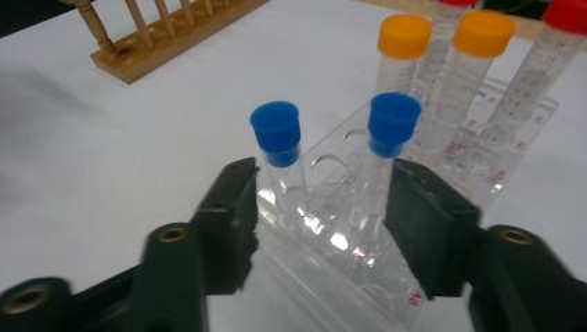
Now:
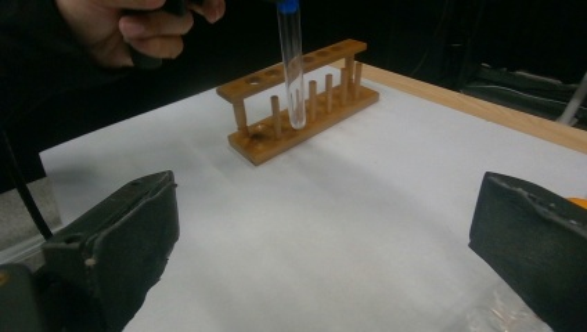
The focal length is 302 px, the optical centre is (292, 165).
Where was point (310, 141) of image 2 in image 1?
[194, 49]
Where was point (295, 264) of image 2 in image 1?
[173, 174]
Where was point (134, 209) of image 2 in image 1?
on the gripper
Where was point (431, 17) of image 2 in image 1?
out of view
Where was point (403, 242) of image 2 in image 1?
hidden
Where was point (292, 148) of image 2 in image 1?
[172, 59]
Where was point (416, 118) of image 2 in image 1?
[309, 11]
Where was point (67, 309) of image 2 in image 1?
on the gripper
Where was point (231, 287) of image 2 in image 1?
[99, 210]
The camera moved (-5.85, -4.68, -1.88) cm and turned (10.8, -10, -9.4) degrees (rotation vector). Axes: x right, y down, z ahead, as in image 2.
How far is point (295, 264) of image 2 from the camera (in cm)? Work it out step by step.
Same point in image 1: (173, 174)
Lens distortion: small
With the camera's turn undone = (173, 174) rotated by (-10.8, 10, 9.4) degrees = (224, 215)
Disparity in x = 224 - 295 = -71 px
Pixels from centre = 224 - 292 = -68 px
Depth = (focal length * move right - pixels from centre * move ahead) / disparity = (302 * (-5.85) - (-68) * (-1.88)) / (-71) = (-1766.7 - 127.84) / (-71) = -1894.54 / (-71) = 26.7 cm
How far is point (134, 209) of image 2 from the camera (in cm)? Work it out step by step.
Same point in image 1: it moves with the camera, so can't triangulate
Estimated depth: about 6.7 cm
